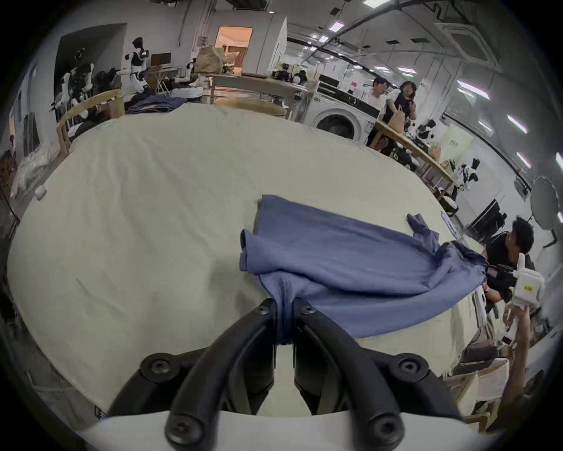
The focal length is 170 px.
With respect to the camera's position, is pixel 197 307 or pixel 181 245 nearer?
pixel 197 307

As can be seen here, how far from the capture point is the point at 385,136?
176.2 centimetres

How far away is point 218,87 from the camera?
3.529ft

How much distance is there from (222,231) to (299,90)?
1384 millimetres

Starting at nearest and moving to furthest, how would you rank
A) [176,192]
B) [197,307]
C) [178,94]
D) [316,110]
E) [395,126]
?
[197,307]
[176,192]
[316,110]
[395,126]
[178,94]

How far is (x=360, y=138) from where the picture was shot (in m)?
1.25

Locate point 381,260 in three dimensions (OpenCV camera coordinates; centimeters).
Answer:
(17.8, 6.1, 26.2)

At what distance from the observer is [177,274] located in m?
0.19

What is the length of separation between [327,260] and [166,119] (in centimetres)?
72.5

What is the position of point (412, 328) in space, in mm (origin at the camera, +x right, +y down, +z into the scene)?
(251, 197, 216)

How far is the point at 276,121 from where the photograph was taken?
711mm

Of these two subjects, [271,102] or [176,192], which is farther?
[271,102]

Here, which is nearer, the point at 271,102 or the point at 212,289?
the point at 212,289

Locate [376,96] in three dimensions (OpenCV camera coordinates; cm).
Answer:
(125.3, -170.7, 153.2)

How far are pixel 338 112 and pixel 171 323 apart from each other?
1.50 m

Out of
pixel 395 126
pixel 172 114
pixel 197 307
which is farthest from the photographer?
pixel 395 126

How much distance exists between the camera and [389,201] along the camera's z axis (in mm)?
499

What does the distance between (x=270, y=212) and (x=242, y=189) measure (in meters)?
0.09

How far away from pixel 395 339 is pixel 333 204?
0.31 meters

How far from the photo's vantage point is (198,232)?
0.775ft

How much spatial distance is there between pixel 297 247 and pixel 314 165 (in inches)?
13.35

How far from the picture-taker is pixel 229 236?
0.25 m

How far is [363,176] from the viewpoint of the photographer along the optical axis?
1.820ft
